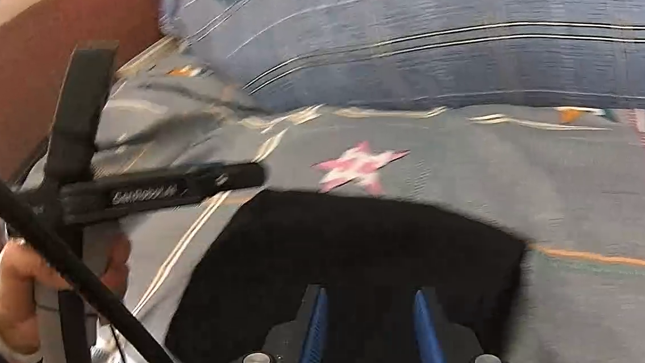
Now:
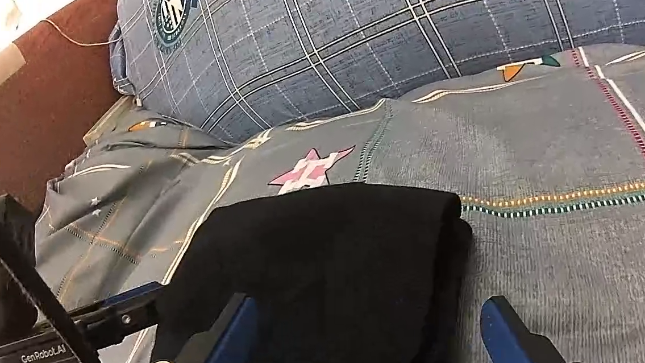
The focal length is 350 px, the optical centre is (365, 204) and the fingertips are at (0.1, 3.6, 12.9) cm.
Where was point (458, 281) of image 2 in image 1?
[505, 320]
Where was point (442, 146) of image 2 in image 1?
[499, 177]
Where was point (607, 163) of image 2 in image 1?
out of view
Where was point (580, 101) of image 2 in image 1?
[632, 167]
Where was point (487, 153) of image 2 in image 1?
[541, 196]
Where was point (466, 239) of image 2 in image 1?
[517, 281]
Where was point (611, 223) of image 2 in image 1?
[641, 295]
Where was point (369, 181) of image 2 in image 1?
[429, 198]
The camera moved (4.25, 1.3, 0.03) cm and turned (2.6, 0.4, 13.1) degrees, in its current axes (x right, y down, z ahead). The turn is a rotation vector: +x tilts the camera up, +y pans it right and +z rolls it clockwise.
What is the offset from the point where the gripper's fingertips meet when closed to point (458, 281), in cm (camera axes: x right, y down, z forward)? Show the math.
In image 1: (505, 320)
Lens distortion: too large to triangulate
Depth ≈ 18.0 cm
Right of the camera ≈ 5.0 cm
Down from the camera ≈ 4.1 cm
From the fingertips = (right, down, depth) - fingertips = (5.0, 4.1, 18.0) - (0.1, 3.6, 12.9) = (4.9, 0.5, 5.1) cm
Between the fingers? no
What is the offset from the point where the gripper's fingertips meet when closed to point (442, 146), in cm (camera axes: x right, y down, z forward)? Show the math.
In image 1: (499, 177)
Lens distortion: too large to triangulate
Depth ≈ 28.9 cm
Right of the camera ≈ 6.5 cm
Down from the camera ≈ -4.9 cm
From the fingertips = (right, down, depth) - fingertips = (6.5, -4.9, 28.9) - (0.1, 3.6, 12.9) = (6.4, -8.5, 16.0) cm
Between the fingers? no
